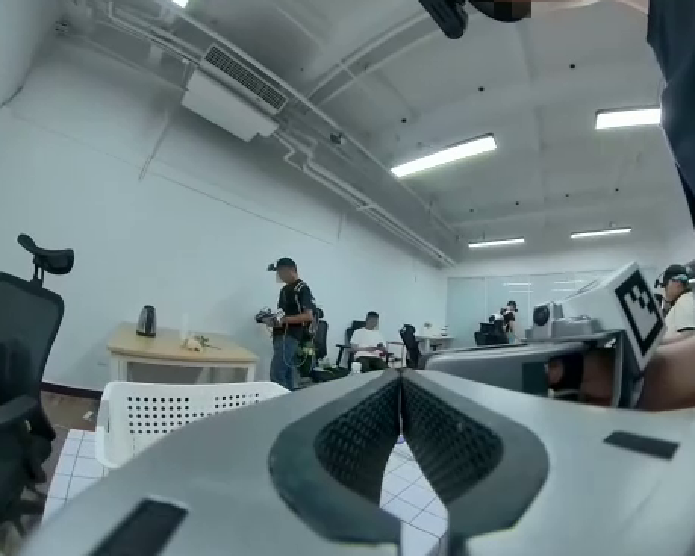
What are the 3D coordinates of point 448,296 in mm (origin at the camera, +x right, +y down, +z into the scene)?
(2674, 528, 5675)

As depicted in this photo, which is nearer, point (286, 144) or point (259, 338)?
point (286, 144)

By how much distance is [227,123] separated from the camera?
211.0cm

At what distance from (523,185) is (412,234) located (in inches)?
92.91

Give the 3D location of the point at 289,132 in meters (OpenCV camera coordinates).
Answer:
(-0.712, -1.614, 2.316)

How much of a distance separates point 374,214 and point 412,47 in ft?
8.20

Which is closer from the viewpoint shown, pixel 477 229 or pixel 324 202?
pixel 324 202

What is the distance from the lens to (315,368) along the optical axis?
2759 millimetres

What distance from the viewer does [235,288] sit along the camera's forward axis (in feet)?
8.55

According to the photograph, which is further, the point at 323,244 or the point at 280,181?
the point at 323,244

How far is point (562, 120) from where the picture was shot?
1.71 m

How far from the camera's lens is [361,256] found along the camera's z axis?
3.94m

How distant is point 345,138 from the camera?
2.22m

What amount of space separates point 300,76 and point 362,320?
3.57 metres

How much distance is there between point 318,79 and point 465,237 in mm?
5106

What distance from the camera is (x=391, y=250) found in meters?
4.51

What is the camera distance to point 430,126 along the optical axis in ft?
8.44
